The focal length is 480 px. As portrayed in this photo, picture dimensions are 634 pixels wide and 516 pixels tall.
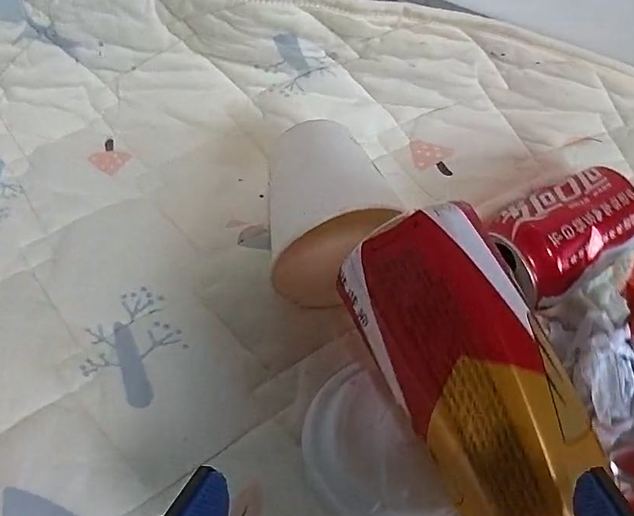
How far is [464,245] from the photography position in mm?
166

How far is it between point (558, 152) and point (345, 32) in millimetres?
175

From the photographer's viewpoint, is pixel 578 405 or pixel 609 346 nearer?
pixel 578 405

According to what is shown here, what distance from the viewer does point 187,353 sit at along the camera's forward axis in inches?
8.46

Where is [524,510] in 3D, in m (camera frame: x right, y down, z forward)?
(0.069, 0.085, 0.133)

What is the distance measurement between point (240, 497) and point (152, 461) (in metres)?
0.041

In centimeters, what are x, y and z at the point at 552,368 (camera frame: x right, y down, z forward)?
(8.3, 3.8, 15.1)

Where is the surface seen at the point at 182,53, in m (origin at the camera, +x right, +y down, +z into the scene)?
(-0.087, -0.129, 0.272)

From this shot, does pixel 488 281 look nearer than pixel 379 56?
Yes

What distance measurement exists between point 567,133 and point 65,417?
1.168 ft

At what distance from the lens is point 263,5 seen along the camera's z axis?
0.790 feet

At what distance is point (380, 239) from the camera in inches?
7.04

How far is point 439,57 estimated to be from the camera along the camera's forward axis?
0.275 meters

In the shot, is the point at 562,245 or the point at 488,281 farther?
the point at 562,245

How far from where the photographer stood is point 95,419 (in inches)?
7.32

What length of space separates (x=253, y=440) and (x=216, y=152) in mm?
176

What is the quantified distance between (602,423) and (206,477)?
158 millimetres

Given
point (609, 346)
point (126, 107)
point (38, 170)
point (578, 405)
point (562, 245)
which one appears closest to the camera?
point (578, 405)

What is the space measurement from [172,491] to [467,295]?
14.3 centimetres

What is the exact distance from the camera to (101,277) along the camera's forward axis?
228mm

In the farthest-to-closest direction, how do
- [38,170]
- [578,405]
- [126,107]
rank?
1. [126,107]
2. [38,170]
3. [578,405]

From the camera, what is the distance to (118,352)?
207 millimetres

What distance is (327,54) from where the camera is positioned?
27.7 centimetres
